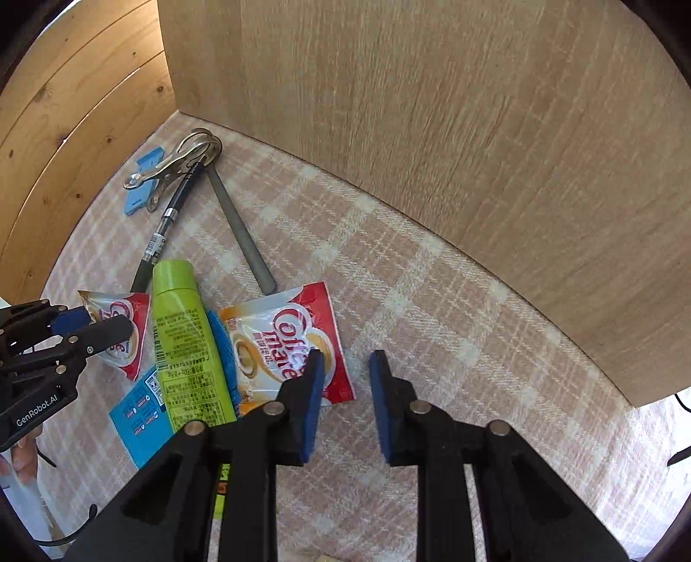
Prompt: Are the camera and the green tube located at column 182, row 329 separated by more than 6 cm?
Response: Yes.

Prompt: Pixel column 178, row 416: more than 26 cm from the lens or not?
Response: No.

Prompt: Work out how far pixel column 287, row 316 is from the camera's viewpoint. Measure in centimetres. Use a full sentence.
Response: From the viewpoint of this photo, pixel column 287, row 316 is 13.2 cm away.

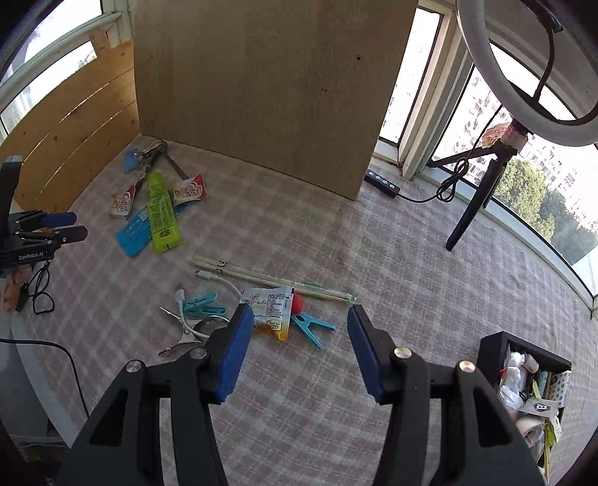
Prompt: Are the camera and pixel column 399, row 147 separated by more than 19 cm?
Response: Yes.

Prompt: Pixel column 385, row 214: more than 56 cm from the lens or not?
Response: No.

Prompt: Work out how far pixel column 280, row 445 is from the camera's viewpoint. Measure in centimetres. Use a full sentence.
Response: From the viewpoint of this photo, pixel column 280, row 445 is 17.9 cm away.

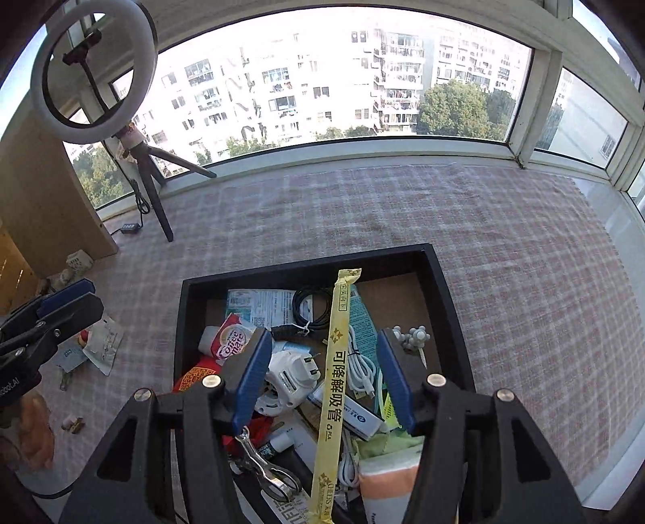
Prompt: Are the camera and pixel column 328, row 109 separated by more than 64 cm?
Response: No.

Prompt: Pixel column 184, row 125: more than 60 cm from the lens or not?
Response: No.

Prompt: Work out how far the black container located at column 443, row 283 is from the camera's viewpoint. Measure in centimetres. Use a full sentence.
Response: From the viewpoint of this photo, the black container located at column 443, row 283 is 25.5 cm away.

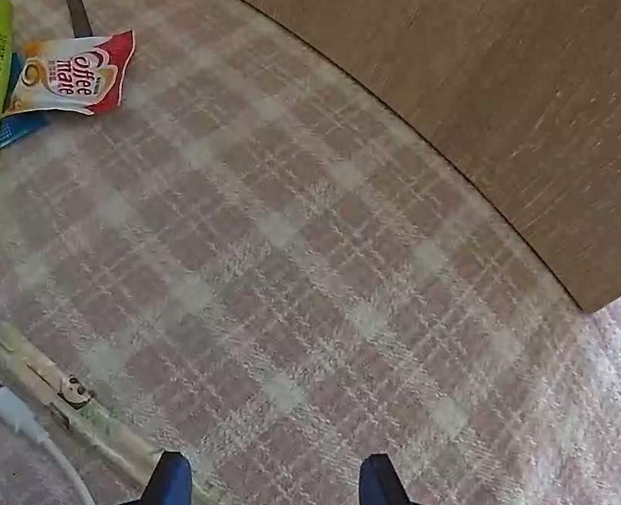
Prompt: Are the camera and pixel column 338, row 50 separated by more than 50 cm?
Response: No.

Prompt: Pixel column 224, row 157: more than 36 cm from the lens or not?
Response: No.

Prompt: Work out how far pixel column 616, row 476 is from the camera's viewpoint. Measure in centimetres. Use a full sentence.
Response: From the viewpoint of this photo, pixel column 616, row 476 is 16.0 cm away.

